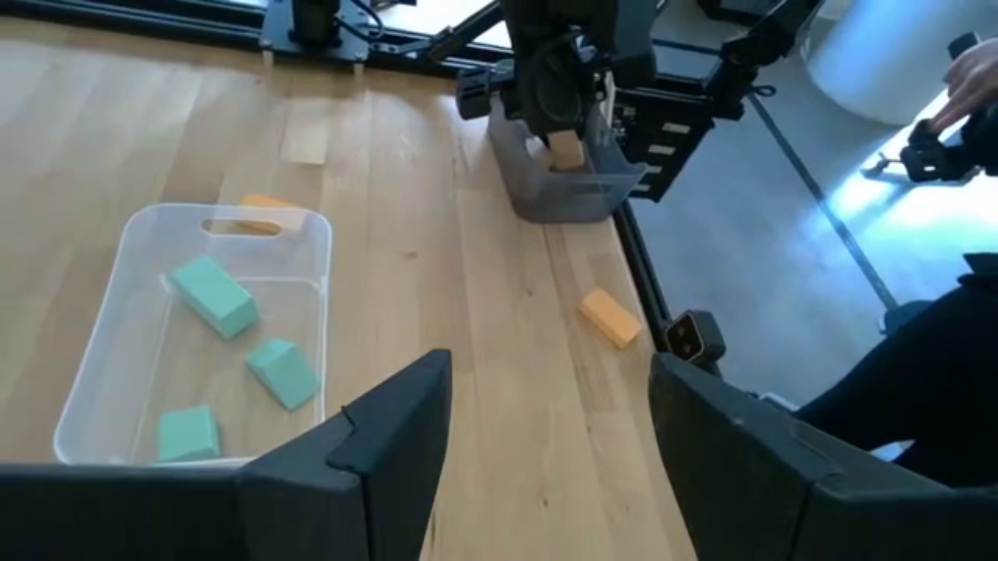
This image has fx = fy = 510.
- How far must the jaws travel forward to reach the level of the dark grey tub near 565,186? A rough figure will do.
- It's 0.44 m.
